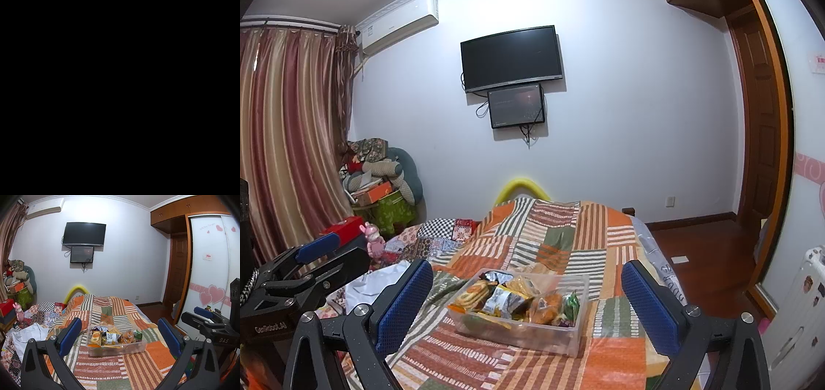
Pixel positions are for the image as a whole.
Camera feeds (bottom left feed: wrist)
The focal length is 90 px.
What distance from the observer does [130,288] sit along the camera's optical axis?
197.9 centimetres

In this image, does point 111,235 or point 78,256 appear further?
point 111,235

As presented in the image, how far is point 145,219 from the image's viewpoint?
1.59m

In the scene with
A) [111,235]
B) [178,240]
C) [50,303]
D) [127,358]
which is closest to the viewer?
[127,358]

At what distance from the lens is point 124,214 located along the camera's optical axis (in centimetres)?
140.3

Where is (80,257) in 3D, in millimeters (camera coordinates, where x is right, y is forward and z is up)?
(-646, 1343, 564)

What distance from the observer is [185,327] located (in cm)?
113.2

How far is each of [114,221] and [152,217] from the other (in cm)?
98.0

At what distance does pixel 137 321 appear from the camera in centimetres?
68.6

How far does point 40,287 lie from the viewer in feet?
4.04

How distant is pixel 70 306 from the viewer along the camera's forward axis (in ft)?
2.69

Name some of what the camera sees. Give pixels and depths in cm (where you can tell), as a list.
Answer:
- clear plastic box (135, 347)
- checked quilt (49, 308): 82.3 cm
- green packet (138, 333): 38.0 cm
- sliding wardrobe (210, 270)
- orange chip bag (127, 336): 36.6 cm
- orange biscuit pack (96, 336): 33.9 cm

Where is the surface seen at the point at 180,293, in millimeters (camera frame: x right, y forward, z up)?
(1402, 1822, -39)

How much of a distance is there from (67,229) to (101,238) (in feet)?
2.12

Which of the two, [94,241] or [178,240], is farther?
[178,240]

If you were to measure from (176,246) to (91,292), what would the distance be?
226.4 centimetres

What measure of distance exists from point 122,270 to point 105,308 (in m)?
1.13

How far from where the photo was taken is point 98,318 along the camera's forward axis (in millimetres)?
688
